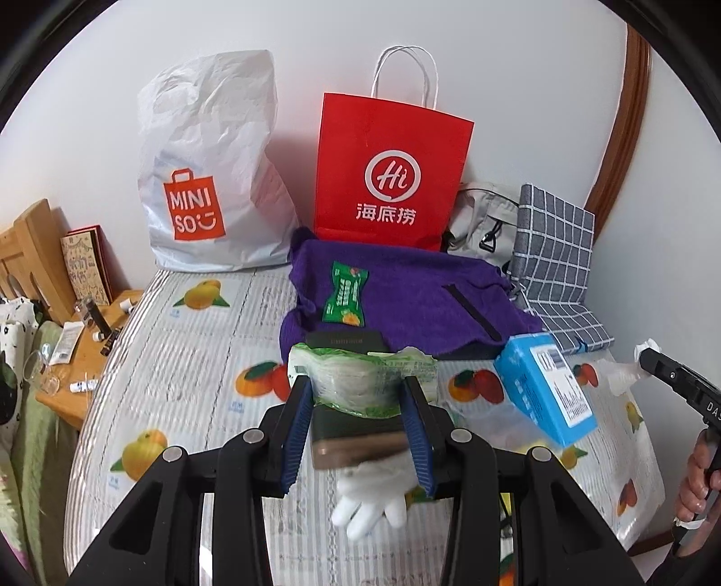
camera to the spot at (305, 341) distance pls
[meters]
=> 0.26
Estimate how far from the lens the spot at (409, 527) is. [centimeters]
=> 19
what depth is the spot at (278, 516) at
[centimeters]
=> 19
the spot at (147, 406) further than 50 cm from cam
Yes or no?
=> no
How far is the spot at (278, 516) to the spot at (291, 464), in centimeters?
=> 18
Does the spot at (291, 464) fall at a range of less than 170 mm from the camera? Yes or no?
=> yes
